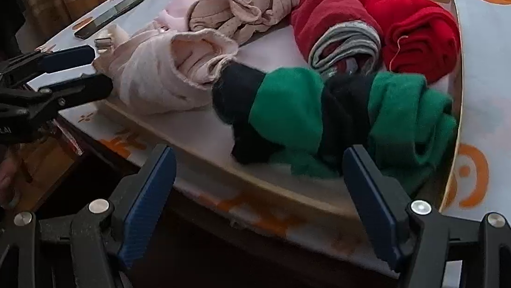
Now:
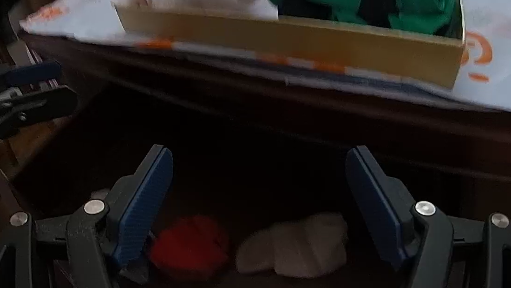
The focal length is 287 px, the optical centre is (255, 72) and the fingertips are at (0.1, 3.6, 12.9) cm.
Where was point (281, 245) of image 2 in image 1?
out of view
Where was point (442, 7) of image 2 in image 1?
[424, 160]
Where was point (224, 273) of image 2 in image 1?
out of view
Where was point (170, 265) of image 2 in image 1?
out of view
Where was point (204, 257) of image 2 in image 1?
out of view
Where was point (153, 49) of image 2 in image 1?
[113, 151]
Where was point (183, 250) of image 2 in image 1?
out of view
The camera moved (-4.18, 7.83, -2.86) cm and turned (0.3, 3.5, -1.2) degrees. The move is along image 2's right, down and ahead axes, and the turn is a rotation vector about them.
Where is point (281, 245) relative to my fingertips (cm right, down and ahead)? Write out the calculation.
In image 1: out of view, so can't triangulate
Depth by eye ≈ 18.9 cm
Right of the camera ≈ 2.0 cm
Down from the camera ≈ 13.2 cm
Offset = (right, down, depth) - fingertips = (2.0, 13.2, 18.9) - (0.1, 3.6, 12.9) = (1.9, 9.6, 6.0) cm
Is that point where the fingertips would close? no
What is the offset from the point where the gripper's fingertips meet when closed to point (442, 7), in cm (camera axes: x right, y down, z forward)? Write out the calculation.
In image 1: (424, 160)
Lens distortion: too large to triangulate
Depth by eye ≈ 13.9 cm
Right of the camera ≈ 11.0 cm
Down from the camera ≈ -3.8 cm
Offset = (right, down, depth) - fingertips = (11.0, -3.8, 13.9) - (0.1, 3.6, 12.9) = (10.9, -7.4, 1.0) cm
Is that point where the fingertips would close? no
